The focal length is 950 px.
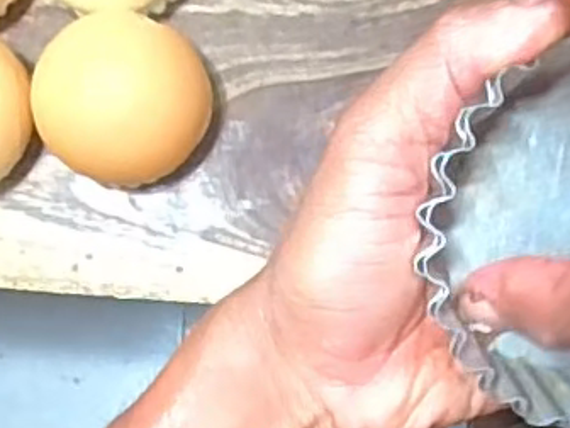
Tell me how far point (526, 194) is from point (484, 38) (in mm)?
52

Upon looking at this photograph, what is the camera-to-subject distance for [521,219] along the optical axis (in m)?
0.26

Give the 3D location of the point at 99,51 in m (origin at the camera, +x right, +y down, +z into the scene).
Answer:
(-0.098, -0.085, 0.504)

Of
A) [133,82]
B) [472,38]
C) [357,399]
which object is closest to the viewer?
[472,38]

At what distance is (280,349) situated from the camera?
258 mm

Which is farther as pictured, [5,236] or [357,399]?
[5,236]

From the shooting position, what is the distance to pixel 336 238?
0.792 ft

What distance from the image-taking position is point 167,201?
0.54m

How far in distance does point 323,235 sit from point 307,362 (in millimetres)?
38

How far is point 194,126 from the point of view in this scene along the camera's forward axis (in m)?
0.51

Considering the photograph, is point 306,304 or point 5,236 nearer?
point 306,304

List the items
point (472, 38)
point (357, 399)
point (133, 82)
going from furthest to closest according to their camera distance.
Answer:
1. point (133, 82)
2. point (357, 399)
3. point (472, 38)

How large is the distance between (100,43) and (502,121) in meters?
0.29

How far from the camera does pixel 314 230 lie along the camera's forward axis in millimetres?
244

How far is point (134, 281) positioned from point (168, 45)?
0.428 ft

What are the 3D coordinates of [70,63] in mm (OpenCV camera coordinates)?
(-113, -79, 505)

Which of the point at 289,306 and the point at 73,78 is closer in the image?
the point at 289,306

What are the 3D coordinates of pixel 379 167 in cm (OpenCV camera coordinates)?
(2.3, -1.1, 23.8)

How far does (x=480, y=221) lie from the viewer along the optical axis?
0.26m

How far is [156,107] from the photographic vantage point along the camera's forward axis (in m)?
0.50

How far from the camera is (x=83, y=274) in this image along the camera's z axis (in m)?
0.53

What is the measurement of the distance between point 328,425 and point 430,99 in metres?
0.10

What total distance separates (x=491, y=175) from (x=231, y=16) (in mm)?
315
